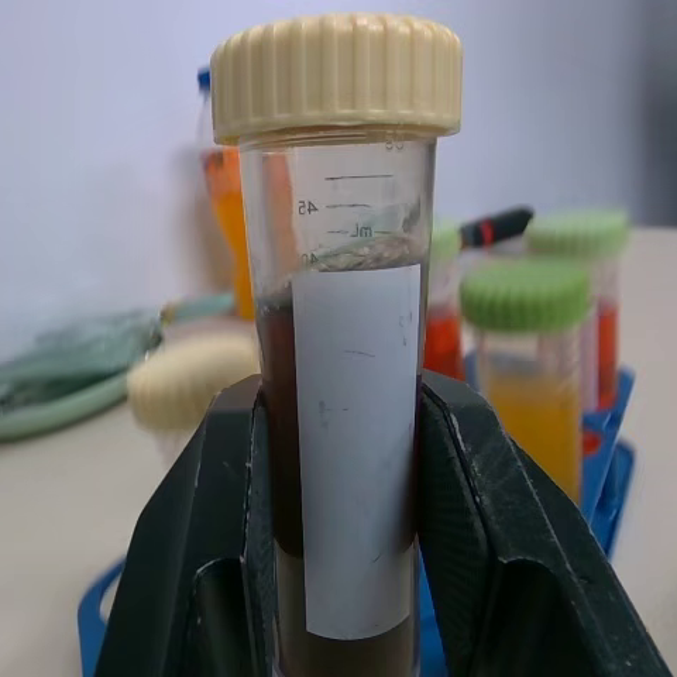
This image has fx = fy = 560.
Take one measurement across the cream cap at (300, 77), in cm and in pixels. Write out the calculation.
Actual span ≈ 3.1 cm
Edges: (212, 81), (460, 71)
Apparent span = sqrt((460 - 212)^2 + (81 - 71)^2) = 248 px
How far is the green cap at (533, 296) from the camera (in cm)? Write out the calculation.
Actual span ≈ 3.3 cm
Edges: (460, 296), (588, 296)
Apparent span = 588 - 460 = 128 px
Distance = focal length * actual span / apparent span = 560 * 3.3 / 128 = 14.4 cm
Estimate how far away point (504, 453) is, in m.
0.068
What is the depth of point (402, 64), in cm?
6.4
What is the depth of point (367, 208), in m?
0.071
